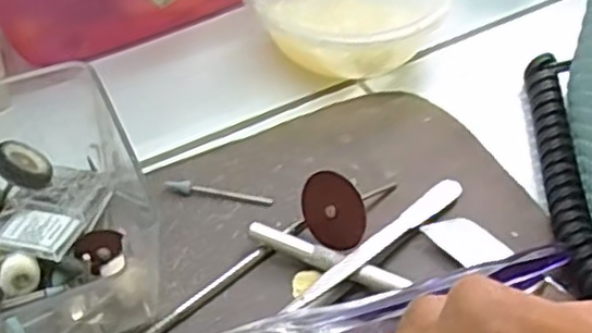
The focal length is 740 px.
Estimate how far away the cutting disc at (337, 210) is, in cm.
30.6
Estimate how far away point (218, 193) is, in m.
0.326
